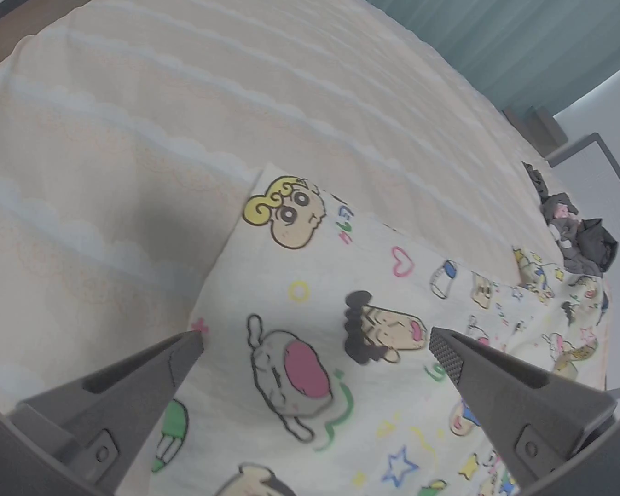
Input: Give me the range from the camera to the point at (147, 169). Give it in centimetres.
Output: 11.5 centimetres
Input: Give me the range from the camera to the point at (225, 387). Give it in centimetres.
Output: 9.4 centimetres
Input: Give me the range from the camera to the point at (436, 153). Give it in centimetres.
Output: 27.6 centimetres
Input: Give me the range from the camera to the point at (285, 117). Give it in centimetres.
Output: 17.5 centimetres
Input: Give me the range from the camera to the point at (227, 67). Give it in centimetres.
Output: 16.7 centimetres
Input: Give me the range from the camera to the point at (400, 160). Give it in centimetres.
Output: 22.6 centimetres
